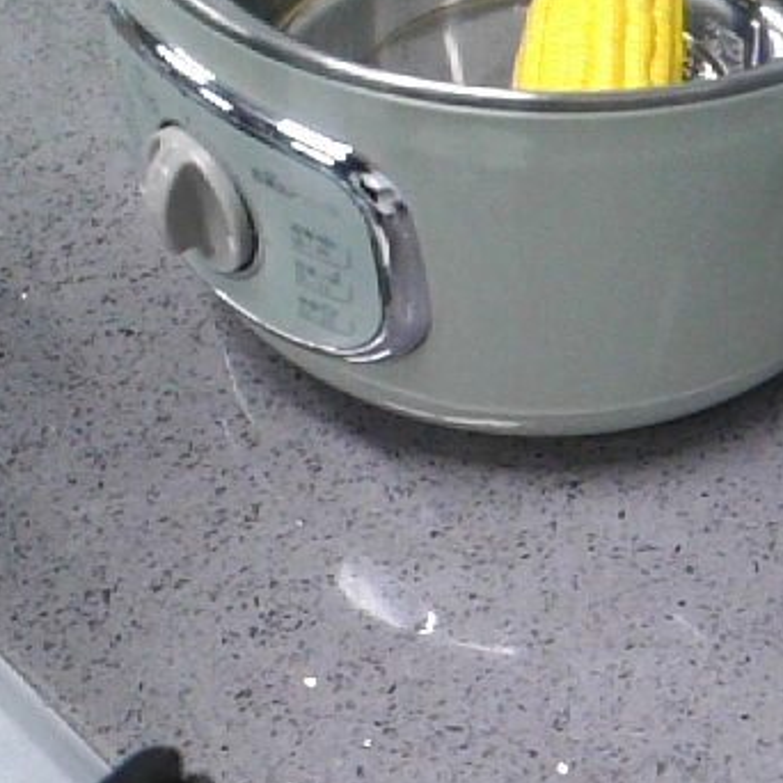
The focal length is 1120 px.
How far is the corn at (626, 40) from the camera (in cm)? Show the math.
Real span ≈ 4.7 cm
Edges: (523, 40), (683, 40)
Span in the image = 683 - 523 = 160 px
Distance from the camera = focal length × real span / span in the image = 1120 × 4.7 / 160 = 32.9 cm
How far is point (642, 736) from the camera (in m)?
0.304
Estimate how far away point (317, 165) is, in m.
0.257
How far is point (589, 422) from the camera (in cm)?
32.3
